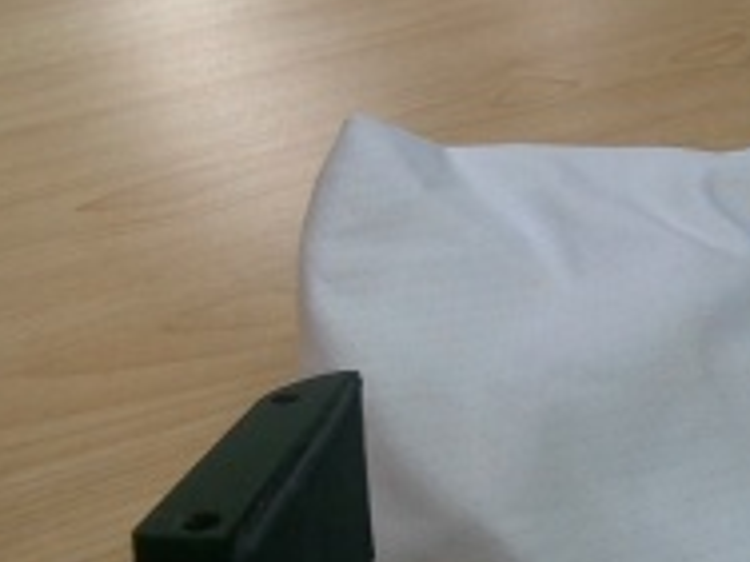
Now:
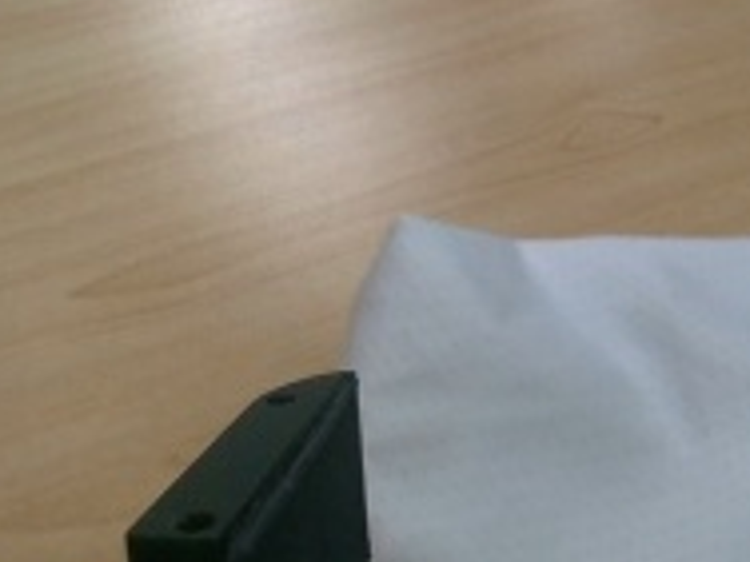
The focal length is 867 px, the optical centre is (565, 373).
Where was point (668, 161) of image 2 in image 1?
[582, 115]
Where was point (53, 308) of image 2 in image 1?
[64, 218]
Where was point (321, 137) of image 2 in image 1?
[289, 93]
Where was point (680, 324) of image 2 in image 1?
[566, 201]
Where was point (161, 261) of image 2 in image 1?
[154, 184]
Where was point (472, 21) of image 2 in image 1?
[421, 6]
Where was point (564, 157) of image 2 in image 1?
[495, 111]
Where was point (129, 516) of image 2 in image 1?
[131, 365]
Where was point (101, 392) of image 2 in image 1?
[106, 279]
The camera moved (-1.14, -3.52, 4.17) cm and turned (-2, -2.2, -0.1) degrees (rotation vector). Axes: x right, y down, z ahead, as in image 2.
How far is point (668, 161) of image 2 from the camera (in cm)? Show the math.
Match in image 1: (582, 115)
Lens distortion: small
Corrected for the turn = (582, 115) rotated by (2, 2.2, 0.1) degrees = (616, 81)
Shift in y = 81 − 161 = -80 px
Pixels from centre = 81 − 373 = -292 px
Depth = (focal length × move down − pixels from centre × move ahead) ÷ shift = (867 × (-3.52) − (-292) × 4.17) ÷ (-80) = (-3051.84 − (-1217.64)) ÷ (-80) = -1834.2 ÷ (-80) = 22.9 cm
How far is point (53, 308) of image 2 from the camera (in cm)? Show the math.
Match in image 1: (64, 218)
Lens distortion: small
Corrected for the turn = (64, 218) rotated by (2, 2.2, 0.1) degrees = (105, 189)
Shift in y = 189 − 308 = -119 px
Pixels from centre = 189 − 373 = -184 px
Depth = (focal length × move down − pixels from centre × move ahead) ÷ shift = (867 × (-3.52) − (-184) × 4.17) ÷ (-119) = (-3051.84 − (-767.28)) ÷ (-119) = -2284.56 ÷ (-119) = 19.2 cm
